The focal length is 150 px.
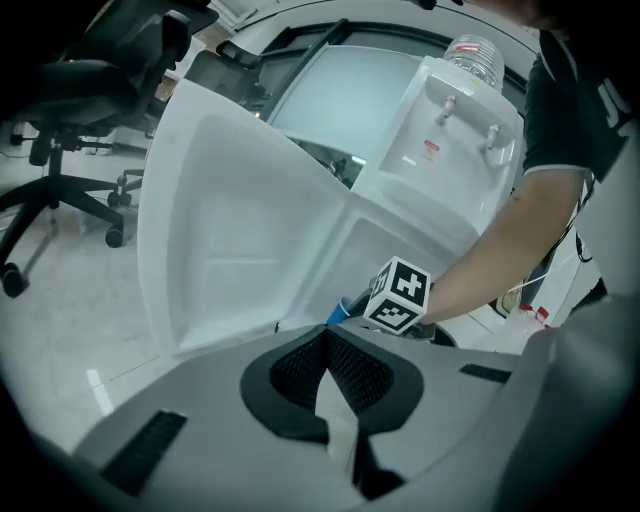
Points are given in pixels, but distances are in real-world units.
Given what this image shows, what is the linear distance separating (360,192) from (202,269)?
30.3cm

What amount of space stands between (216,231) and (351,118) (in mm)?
1298

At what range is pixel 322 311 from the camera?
0.406 metres

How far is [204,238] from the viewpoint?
164 mm

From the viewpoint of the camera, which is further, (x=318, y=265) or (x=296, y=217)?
(x=318, y=265)

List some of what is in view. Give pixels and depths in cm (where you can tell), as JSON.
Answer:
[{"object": "office chair", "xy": [70, 110]}, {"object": "cabinet door", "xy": [241, 221], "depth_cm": 19.5}, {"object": "cup", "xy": [339, 310]}]

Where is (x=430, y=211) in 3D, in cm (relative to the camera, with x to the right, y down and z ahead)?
(20.0, -7.9, 23.8)

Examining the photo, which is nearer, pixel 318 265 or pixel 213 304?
pixel 213 304

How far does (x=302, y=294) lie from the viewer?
38.9 cm

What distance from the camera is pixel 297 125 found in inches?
41.34

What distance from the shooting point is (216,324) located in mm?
247

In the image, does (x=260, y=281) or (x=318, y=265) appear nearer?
(x=260, y=281)

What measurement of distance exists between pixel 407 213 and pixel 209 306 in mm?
399

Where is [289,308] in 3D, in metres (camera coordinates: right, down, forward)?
(-0.086, 0.145, 0.385)

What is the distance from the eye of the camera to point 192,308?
193 mm

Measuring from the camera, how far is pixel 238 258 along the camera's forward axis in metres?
0.222

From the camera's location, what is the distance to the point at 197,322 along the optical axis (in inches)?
8.39

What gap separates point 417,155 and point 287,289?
1.400 feet
